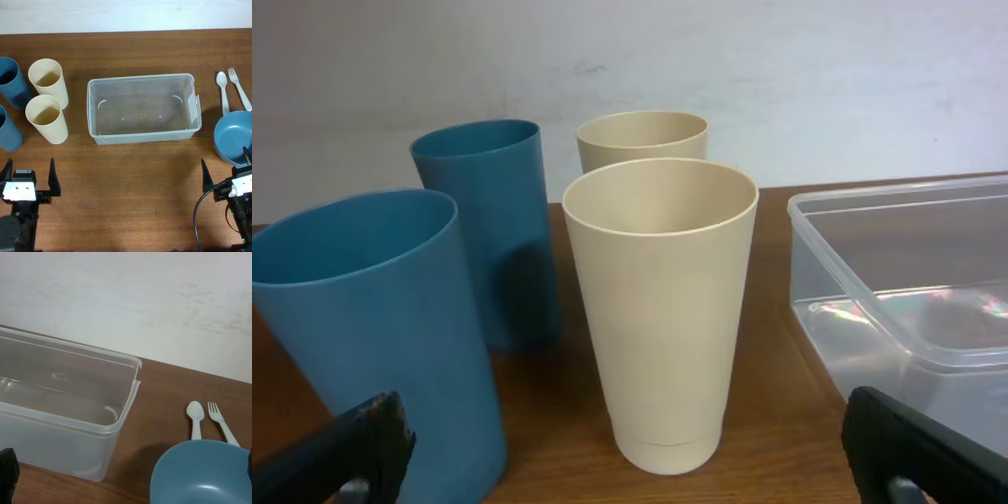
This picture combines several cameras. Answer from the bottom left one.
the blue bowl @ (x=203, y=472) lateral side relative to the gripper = right
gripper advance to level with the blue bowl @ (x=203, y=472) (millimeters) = 136
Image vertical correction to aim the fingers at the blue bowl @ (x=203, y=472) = down
